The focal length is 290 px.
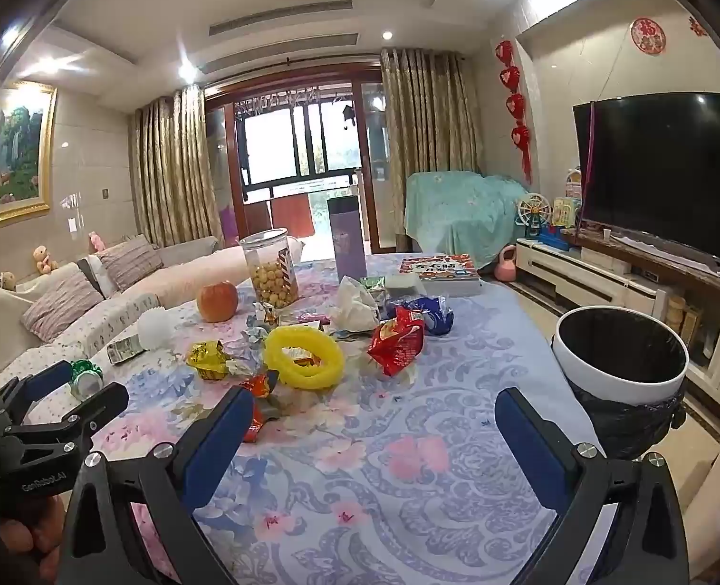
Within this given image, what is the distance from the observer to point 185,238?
244.8 centimetres

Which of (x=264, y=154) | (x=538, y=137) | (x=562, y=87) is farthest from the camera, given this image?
(x=264, y=154)

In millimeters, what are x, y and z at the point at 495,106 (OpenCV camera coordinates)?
(1206, -1717, 2084)

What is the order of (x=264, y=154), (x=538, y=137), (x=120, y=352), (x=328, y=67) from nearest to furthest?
(x=120, y=352), (x=538, y=137), (x=328, y=67), (x=264, y=154)

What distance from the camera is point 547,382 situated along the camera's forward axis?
0.853 ft

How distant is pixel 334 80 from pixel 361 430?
3.235 meters

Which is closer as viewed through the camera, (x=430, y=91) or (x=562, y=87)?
(x=562, y=87)

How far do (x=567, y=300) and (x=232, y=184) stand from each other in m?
2.921

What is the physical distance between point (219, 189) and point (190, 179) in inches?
14.04

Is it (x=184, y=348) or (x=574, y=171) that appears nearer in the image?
(x=184, y=348)

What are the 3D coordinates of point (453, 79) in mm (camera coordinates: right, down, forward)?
(896, -2139, 2251)

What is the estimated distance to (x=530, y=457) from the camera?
0.232ft

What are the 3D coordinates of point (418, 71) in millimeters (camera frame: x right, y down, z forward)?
(529, -2133, 2199)

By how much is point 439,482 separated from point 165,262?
9.134ft

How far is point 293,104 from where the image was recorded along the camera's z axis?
3107 mm

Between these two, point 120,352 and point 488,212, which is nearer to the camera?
point 120,352

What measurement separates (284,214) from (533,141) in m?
3.162

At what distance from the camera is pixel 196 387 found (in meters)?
0.353

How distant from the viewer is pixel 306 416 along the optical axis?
287 millimetres

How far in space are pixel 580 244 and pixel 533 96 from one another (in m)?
1.235

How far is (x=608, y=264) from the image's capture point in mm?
1044

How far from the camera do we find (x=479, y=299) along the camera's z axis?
0.484 meters

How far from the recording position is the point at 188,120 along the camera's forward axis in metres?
2.091
